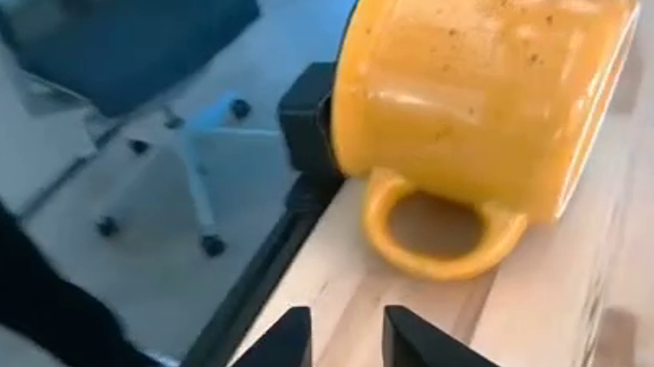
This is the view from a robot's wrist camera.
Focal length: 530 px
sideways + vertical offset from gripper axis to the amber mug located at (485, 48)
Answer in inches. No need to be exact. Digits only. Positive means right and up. (+2, +2)
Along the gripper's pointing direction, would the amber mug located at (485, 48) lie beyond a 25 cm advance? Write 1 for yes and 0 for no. 0
